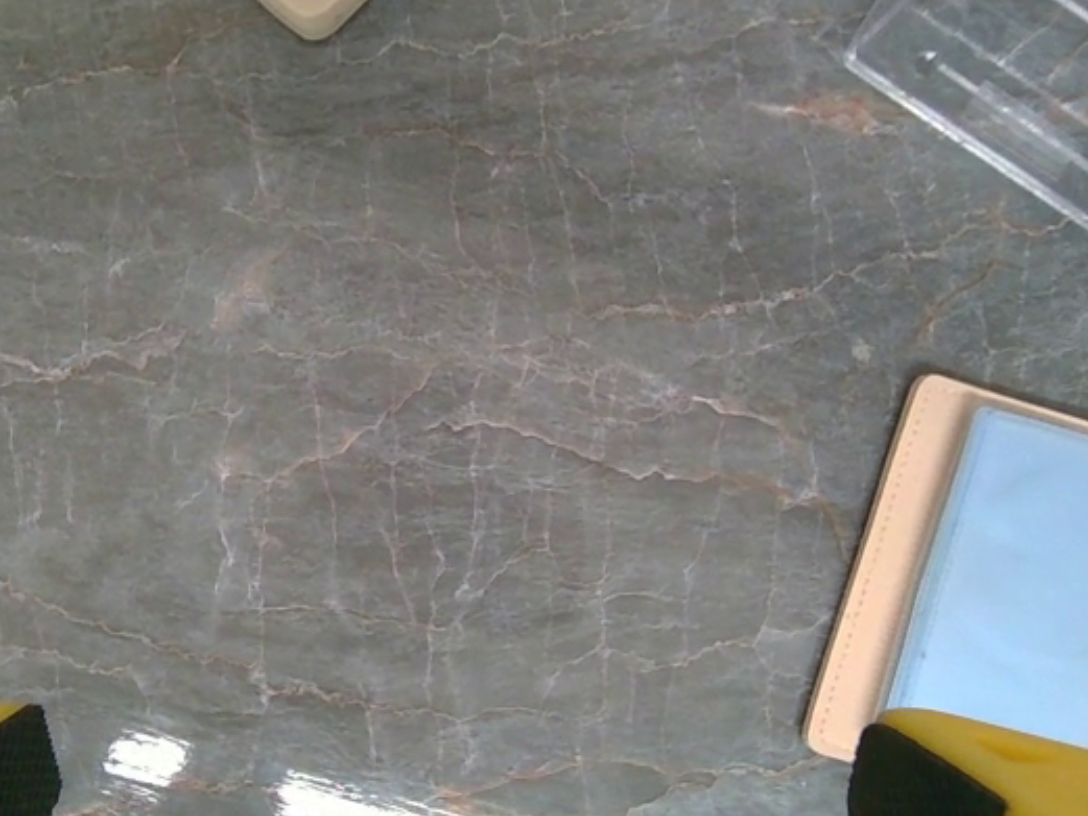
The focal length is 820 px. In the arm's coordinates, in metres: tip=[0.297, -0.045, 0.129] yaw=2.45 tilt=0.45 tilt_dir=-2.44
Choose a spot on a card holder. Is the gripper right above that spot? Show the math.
Card holder: pixel (980, 616)
Going straight down, the gripper lands at: (419, 570)
Gap right in the picture ≈ 0.145 m
Gap up in the picture ≈ -0.014 m
Picture right, in the arm's axes = (cos(yaw), sin(yaw)) = (cos(2.45), sin(2.45)) = (-0.770, 0.638)
Picture up, in the arm's axes = (-sin(yaw), cos(yaw)) = (-0.638, -0.770)
Move = gap right · picture right + gap up · picture up = 0.145 · (-0.770, 0.638) + (-0.014) · (-0.638, -0.770) = (-0.103, 0.103) m
Target = tip + move = (0.297, -0.045) + (-0.103, 0.103) = (0.194, 0.058) m
Length of the move = √((-0.103)² + 0.103²) = 0.146 m
Lined up (within 0.02 m)? 0.146 ≥ 0.02, so no
